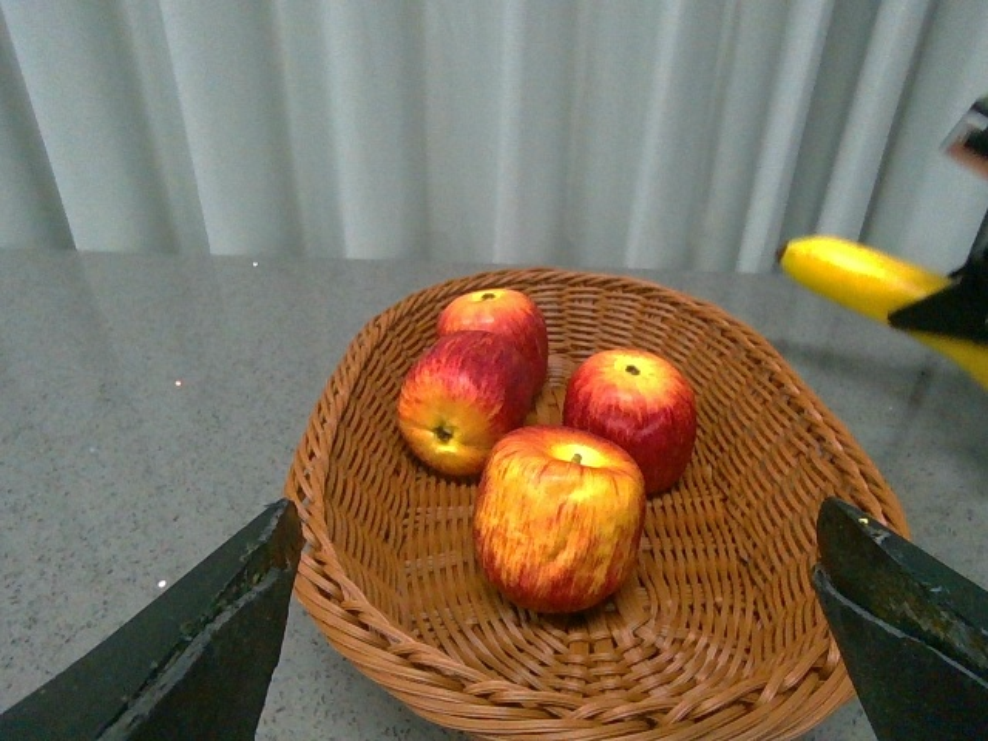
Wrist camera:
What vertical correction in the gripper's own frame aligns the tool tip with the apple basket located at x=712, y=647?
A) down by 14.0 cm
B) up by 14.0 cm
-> A
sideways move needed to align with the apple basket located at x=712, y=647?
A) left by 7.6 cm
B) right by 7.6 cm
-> B
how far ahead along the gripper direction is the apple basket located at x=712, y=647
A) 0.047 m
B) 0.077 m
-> B
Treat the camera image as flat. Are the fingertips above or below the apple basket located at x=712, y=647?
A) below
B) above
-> B
